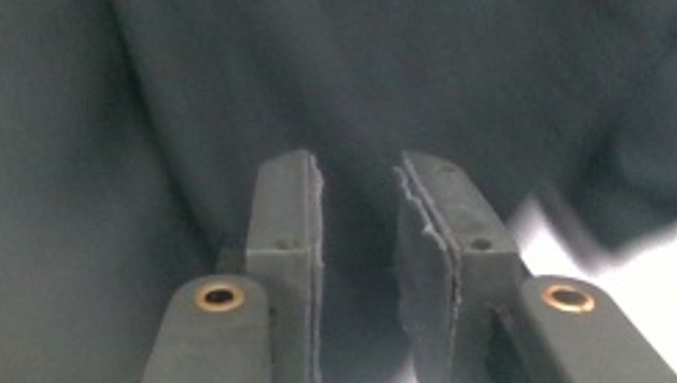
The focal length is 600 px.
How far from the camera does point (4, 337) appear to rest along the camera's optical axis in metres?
0.13

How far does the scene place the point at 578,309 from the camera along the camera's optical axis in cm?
7.0

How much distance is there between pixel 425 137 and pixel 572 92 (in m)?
0.04

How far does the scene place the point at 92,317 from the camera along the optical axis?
0.436 ft

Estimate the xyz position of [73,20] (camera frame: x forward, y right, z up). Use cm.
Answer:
(16.0, -7.4, 4.7)

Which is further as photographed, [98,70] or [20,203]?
[98,70]

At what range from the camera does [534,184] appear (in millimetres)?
158

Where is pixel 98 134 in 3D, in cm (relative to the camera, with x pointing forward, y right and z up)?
(15.2, -6.2, 1.5)

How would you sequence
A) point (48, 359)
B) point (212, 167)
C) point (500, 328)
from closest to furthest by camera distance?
point (500, 328), point (48, 359), point (212, 167)

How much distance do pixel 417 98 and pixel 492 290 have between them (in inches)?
3.55

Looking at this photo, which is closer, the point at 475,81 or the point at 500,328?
the point at 500,328

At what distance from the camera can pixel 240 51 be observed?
160mm

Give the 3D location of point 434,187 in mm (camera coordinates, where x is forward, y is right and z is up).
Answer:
(94, 14, 1)

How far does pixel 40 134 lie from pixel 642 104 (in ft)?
0.51

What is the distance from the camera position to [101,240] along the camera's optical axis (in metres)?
0.14

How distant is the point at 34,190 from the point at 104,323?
37 millimetres

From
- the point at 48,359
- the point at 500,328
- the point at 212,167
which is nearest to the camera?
the point at 500,328

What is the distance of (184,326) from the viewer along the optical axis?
0.07m

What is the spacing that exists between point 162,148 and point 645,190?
0.13 meters

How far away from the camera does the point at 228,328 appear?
0.214 feet

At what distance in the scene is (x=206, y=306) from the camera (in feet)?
0.23

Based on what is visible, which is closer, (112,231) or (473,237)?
(473,237)

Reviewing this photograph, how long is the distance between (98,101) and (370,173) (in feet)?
0.24
